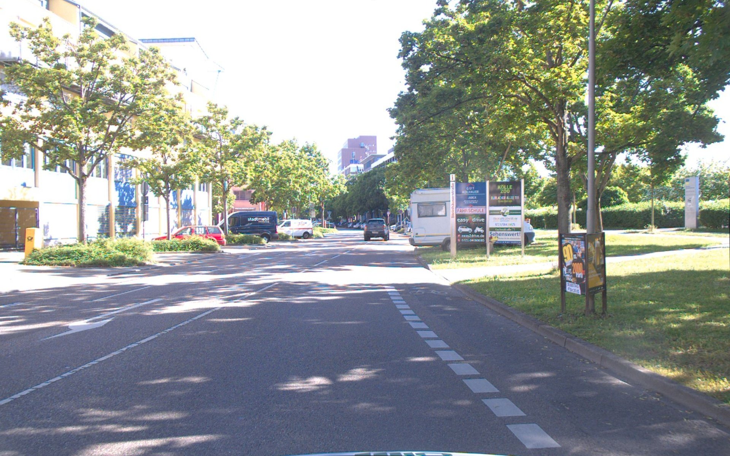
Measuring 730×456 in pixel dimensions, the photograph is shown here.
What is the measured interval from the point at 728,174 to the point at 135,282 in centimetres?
6129

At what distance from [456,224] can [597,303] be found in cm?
1356

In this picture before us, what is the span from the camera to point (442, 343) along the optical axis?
8088 millimetres

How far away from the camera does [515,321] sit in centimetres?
988

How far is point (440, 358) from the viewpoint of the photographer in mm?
7221

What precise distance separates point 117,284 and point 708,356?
1541 centimetres

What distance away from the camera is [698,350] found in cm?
699

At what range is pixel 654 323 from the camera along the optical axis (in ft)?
28.1

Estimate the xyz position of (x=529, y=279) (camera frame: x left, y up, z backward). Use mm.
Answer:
(-3885, -1282, -15015)

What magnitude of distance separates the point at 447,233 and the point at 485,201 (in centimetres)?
531

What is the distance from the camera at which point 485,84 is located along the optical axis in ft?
50.2

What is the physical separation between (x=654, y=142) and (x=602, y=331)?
4060 mm

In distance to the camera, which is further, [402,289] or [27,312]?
[402,289]

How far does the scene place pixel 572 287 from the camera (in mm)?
9581

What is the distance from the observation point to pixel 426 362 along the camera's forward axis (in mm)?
7039

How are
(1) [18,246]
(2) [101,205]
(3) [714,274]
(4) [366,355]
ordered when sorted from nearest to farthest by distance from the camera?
(4) [366,355] → (3) [714,274] → (1) [18,246] → (2) [101,205]

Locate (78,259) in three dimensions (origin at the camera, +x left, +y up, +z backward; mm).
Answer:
(11504, -1330, -24103)

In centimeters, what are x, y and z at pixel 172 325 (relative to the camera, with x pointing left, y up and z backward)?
(306, -149, -945)

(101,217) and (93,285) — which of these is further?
(101,217)

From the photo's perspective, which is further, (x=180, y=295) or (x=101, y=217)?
(x=101, y=217)

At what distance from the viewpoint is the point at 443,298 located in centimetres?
1302

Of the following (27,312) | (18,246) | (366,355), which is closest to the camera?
(366,355)

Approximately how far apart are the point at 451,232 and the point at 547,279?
941 cm
